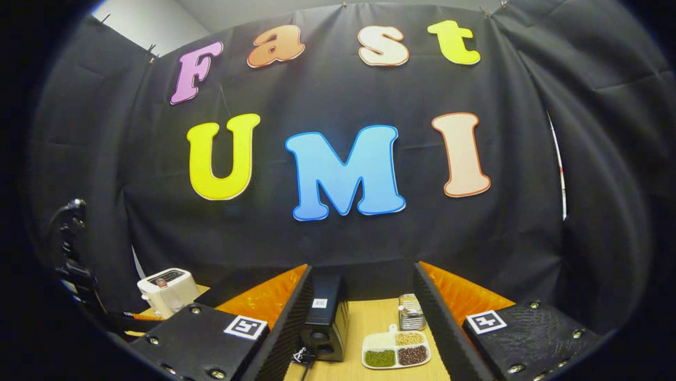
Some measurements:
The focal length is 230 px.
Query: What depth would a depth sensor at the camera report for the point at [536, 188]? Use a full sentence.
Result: In camera coordinates, the point at [536, 188] has a depth of 19.9 inches.
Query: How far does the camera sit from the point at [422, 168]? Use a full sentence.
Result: The depth at the point at [422, 168] is 24.1 inches.
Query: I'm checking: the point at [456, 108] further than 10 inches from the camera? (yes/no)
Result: yes
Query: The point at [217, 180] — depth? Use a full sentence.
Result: The estimated depth of the point at [217, 180] from the camera is 26.2 inches.
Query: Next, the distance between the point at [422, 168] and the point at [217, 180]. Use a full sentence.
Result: A straight line from the point at [422, 168] to the point at [217, 180] would be 25.6 inches long.
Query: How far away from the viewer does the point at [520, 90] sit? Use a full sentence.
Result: Relative to the camera, the point at [520, 90] sits at a depth of 19.5 inches.
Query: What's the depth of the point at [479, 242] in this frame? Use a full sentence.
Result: In this image, the depth of the point at [479, 242] is roughly 23.6 inches.
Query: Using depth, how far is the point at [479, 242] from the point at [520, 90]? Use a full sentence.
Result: Taking depth into account, the point at [479, 242] and the point at [520, 90] are 24.2 inches apart.
